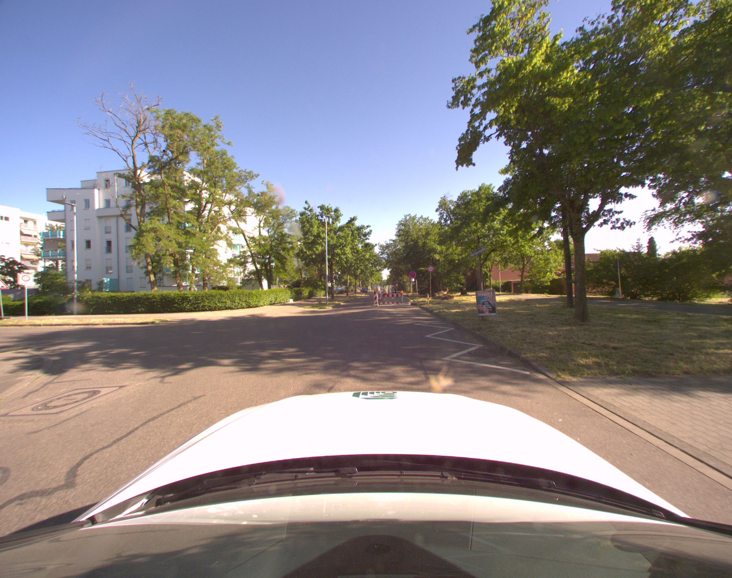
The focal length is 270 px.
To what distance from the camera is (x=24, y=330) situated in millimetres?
13946

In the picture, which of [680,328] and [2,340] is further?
[2,340]

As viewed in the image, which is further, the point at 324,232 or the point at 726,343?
the point at 324,232

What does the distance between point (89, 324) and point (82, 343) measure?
9.00 m

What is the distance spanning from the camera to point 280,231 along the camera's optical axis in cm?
3439

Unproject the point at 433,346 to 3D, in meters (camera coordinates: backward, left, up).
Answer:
(-7.05, -1.61, -1.51)

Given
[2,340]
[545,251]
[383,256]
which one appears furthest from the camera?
[383,256]

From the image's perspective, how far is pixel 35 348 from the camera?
9.25 metres

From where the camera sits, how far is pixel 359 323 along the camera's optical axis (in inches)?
477

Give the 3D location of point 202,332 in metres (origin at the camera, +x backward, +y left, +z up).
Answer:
(-11.08, 6.81, -1.81)

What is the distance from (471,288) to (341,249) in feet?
118

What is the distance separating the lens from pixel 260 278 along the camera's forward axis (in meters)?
37.8

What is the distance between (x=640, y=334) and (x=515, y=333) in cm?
278

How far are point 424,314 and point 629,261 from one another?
60.1 ft

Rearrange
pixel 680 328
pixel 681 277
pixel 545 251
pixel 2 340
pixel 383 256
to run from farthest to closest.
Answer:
pixel 383 256 > pixel 545 251 > pixel 681 277 > pixel 2 340 > pixel 680 328

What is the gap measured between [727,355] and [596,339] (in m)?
1.83

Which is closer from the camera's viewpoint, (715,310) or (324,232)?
(715,310)

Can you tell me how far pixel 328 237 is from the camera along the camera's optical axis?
3119 cm

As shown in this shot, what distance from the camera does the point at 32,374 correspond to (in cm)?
601

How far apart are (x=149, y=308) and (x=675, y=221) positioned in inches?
1598

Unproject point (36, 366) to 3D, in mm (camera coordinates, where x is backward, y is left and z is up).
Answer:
(-6818, 8319, -1938)

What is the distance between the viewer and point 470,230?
78.5 feet

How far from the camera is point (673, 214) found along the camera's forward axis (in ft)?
63.4
